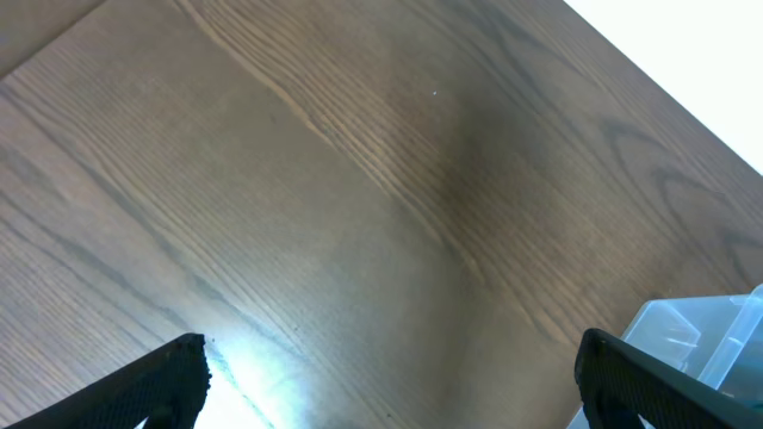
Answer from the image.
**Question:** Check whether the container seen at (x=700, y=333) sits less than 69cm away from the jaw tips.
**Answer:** yep

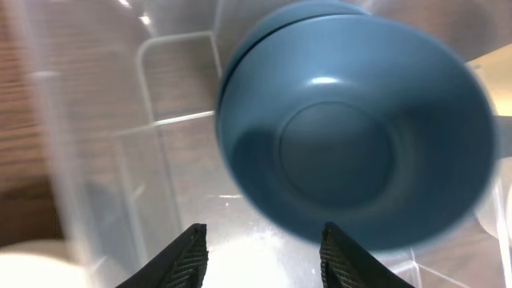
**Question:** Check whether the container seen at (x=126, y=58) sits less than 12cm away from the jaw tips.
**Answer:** nope

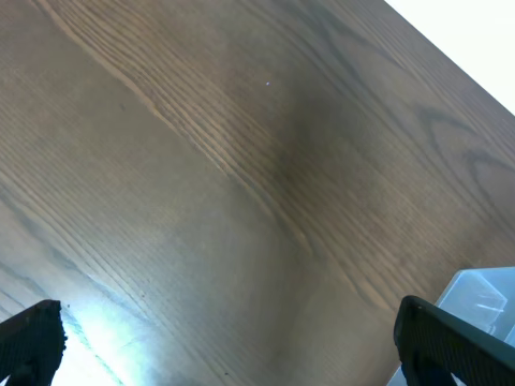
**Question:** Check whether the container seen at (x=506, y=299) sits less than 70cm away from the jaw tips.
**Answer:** yep

